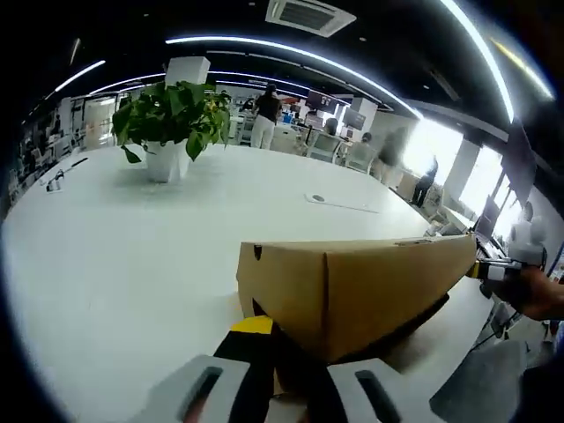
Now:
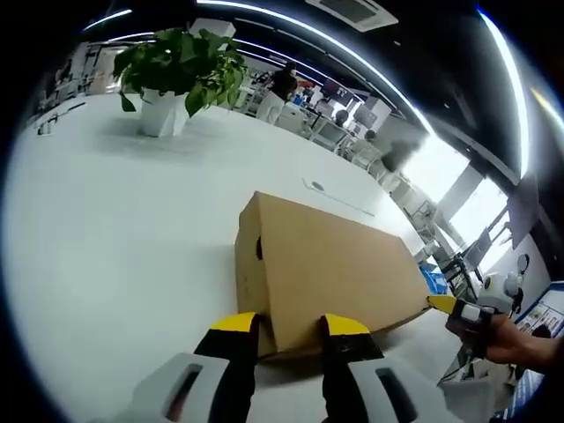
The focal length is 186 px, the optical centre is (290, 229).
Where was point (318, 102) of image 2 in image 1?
[306, 116]
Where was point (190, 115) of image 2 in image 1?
[193, 158]
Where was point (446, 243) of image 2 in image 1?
[459, 222]
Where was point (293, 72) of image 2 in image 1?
[275, 93]
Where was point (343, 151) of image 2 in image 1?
[341, 158]
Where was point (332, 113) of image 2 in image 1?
[322, 123]
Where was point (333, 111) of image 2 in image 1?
[323, 121]
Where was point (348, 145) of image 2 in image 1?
[345, 151]
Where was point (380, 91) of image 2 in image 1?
[362, 90]
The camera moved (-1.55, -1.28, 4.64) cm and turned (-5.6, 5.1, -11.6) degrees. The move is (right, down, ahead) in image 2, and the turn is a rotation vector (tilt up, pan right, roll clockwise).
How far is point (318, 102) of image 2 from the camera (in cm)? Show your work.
In image 1: (306, 116)
Lens distortion: too large to triangulate
Depth by eye ~ 268.4 cm
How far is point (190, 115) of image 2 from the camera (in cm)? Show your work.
In image 1: (193, 158)
Lens distortion: too large to triangulate
Depth by eye ~ 28.4 cm
